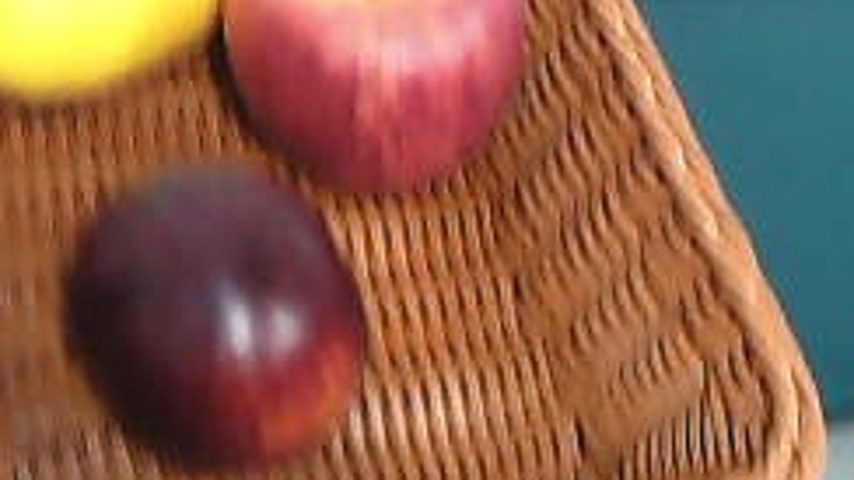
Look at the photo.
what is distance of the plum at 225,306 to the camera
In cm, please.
Around 31.3 cm
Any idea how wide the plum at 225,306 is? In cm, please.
Around 5.6 cm
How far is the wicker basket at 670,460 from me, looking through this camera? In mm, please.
Around 368 mm
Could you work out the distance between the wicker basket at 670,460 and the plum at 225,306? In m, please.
Around 0.108 m
